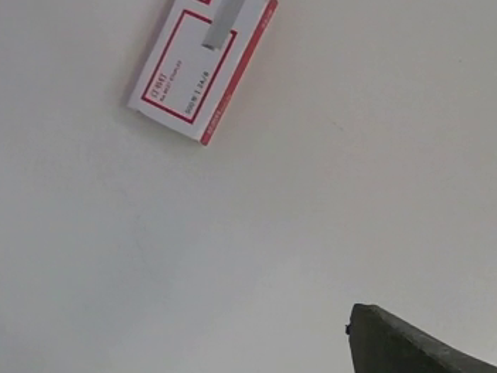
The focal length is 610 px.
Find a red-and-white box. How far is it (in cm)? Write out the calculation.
Pixel: (203, 51)
Edge pixels: (161, 30), (244, 72)
Apparent span = √((244 - 161)² + (72 - 30)²) = 93 px
Physical span ≈ 4.2 cm
Distance from the camera = focal length · physical span / apparent span = 610 · 4.2 / 93 = 27.5 cm
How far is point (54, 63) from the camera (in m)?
0.29
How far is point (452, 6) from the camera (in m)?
0.24
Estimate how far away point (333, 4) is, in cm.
25.6
